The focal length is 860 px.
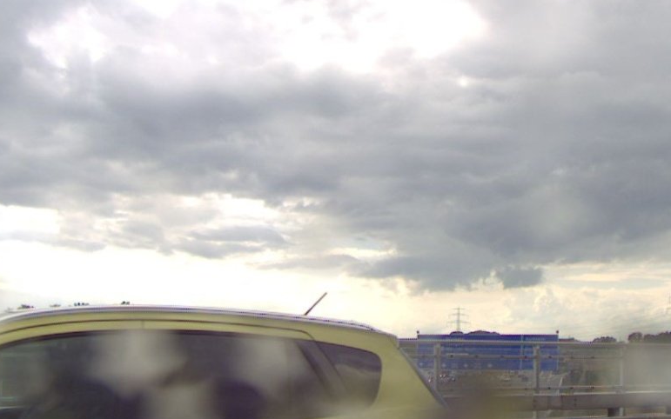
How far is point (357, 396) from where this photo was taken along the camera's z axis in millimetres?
3825

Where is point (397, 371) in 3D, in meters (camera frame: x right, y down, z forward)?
(0.27, 0.69, 3.75)

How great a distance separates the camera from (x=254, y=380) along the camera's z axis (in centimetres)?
366

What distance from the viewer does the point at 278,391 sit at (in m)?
4.63

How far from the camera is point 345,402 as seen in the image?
12.7 ft

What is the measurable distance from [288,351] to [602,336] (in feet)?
34.8

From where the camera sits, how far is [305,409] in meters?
3.81

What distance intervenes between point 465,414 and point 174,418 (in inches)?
55.2

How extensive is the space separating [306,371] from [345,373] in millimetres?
201

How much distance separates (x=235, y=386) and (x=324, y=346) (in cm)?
56

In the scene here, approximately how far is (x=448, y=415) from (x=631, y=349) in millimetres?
10592

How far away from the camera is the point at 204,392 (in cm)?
340

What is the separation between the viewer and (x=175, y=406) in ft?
11.0

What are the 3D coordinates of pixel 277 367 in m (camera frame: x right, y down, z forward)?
(-0.26, 0.68, 3.77)

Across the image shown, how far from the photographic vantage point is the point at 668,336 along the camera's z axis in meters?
13.9

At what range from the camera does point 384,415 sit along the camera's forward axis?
3.70 metres

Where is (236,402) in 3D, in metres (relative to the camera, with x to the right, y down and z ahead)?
(-0.41, 0.75, 3.42)
